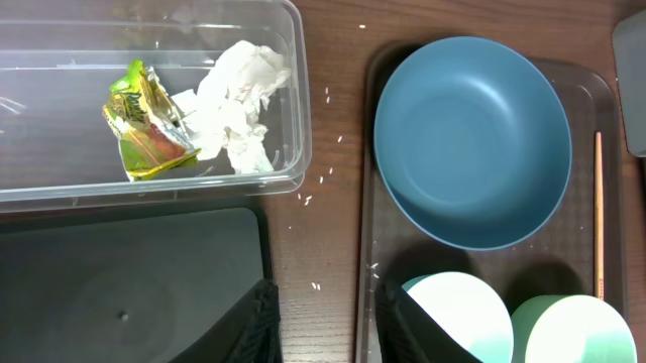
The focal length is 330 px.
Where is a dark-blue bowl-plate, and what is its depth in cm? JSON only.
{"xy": [474, 141], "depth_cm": 35.1}
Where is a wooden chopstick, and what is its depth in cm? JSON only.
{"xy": [598, 135], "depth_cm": 37.9}
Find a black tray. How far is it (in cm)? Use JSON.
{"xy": [543, 266], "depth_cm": 35.4}
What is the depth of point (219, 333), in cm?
6.3
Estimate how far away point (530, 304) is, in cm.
33.1
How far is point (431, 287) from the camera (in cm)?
30.8
